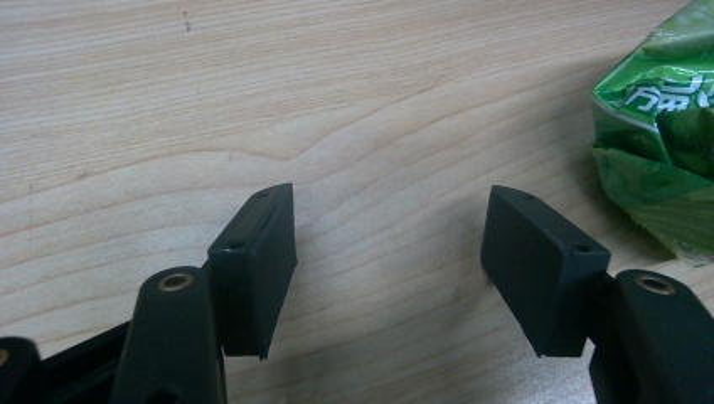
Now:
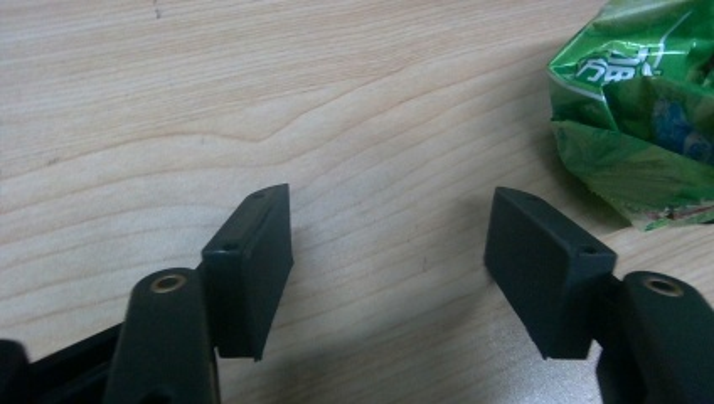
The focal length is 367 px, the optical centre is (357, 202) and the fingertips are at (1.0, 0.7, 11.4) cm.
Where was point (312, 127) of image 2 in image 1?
[342, 145]
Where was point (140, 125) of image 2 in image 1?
[169, 140]
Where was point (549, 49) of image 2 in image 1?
[588, 68]
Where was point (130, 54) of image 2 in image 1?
[160, 67]
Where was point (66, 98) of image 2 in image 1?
[97, 111]
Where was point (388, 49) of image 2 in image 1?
[419, 66]
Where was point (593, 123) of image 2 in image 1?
[642, 154]
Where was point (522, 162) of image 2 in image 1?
[559, 187]
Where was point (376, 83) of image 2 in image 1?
[407, 101]
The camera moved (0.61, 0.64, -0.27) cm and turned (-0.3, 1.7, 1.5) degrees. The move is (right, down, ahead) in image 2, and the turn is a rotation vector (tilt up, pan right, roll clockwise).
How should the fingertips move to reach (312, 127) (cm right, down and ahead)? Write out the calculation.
In image 1: (342, 145)
Lens distortion: small
Corrected for the turn = (342, 145) rotated by (0.3, -1.7, -1.5) degrees = (330, 143)
Shift in x = 330 - 312 = 18 px
Pixels from centre = 330 - 357 = -27 px
Depth = (focal length · move right - pixels from centre · move ahead) / shift = (367 · 0.61 - (-27) · (-0.27)) / 18 = (223.87 - 7.29) / 18 = 216.58 / 18 = 12.0 cm
Right of the camera = (x - centre x) · depth / focal length = (312 - 357) · 12.0 / 367 = -1.5 cm
Down from the camera = (y - centre y) · depth / focal length = (127 - 202) · 12.0 / 367 = -2.5 cm
Offset = (right, down, depth) - fingertips = (-1.5, -2.5, 12.0) - (1.0, 0.7, 11.4) = (-2.5, -3.2, 0.6) cm
Between the fingers? no
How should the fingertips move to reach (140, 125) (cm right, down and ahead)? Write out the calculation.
In image 1: (169, 140)
Lens distortion: small
Corrected for the turn = (169, 140) rotated by (0.3, -1.7, -1.5) degrees = (153, 142)
Shift in y = 142 - 125 = 17 px
Pixels from centre = 142 - 202 = -60 px
Depth = (focal length · move down - pixels from centre · move ahead) / shift = (367 · 0.64 - (-60) · (-0.27)) / 17 = (234.88 - 16.2) / 17 = 218.68 / 17 = 12.9 cm
Right of the camera = (x - centre x) · depth / focal length = (140 - 357) · 12.9 / 367 = -7.6 cm
Down from the camera = (y - centre y) · depth / focal length = (125 - 202) · 12.9 / 367 = -2.7 cm
Offset = (right, down, depth) - fingertips = (-7.6, -2.7, 12.9) - (1.0, 0.7, 11.4) = (-8.6, -3.4, 1.5) cm
Between the fingers? no
